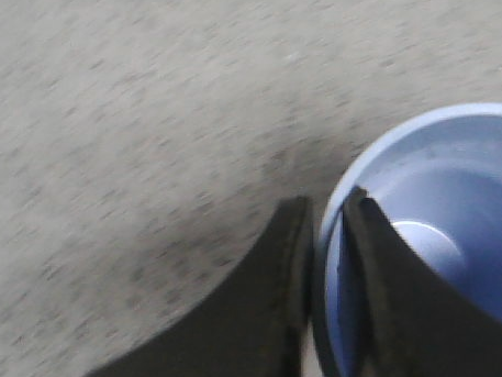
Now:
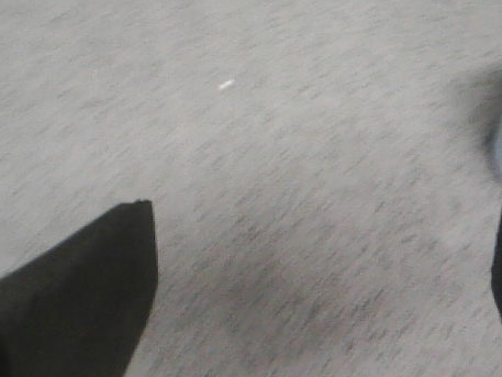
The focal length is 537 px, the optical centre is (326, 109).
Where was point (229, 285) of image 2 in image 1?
hidden
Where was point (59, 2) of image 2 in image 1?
out of view
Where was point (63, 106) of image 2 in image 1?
[105, 76]
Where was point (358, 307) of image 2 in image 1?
hidden
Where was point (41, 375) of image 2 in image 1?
on the gripper
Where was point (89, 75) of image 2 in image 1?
[136, 39]
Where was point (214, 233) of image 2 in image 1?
hidden
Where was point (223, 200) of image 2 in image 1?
hidden
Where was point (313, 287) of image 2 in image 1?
hidden
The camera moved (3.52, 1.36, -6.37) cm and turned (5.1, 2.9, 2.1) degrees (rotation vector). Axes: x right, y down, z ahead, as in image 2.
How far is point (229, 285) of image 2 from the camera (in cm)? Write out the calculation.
Match in image 1: hidden, so can't triangulate
Depth ≈ 28.8 cm
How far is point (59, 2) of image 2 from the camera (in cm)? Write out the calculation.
Match in image 1: out of view, so can't triangulate
Depth ≈ 34.9 cm
